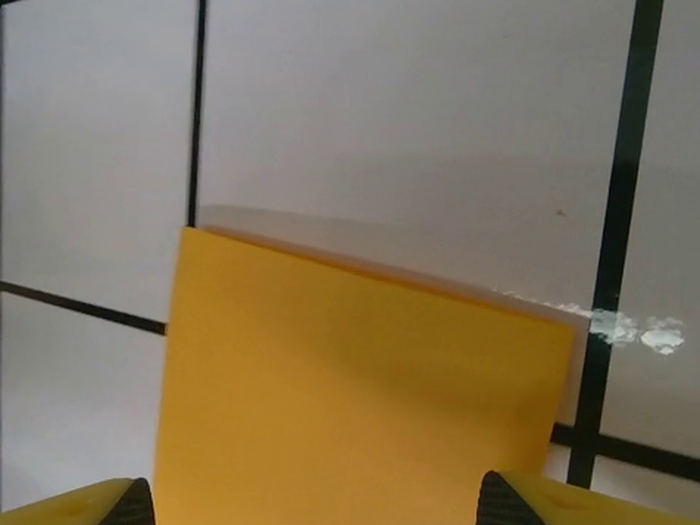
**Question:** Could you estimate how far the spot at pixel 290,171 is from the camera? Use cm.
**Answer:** 13.4

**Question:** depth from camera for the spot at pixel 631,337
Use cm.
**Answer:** 9.9

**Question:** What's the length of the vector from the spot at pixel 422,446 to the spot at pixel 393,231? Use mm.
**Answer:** 44

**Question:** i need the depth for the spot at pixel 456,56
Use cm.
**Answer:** 11.3

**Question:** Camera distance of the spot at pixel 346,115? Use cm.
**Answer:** 12.6

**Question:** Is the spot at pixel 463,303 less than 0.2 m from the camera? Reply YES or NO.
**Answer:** YES

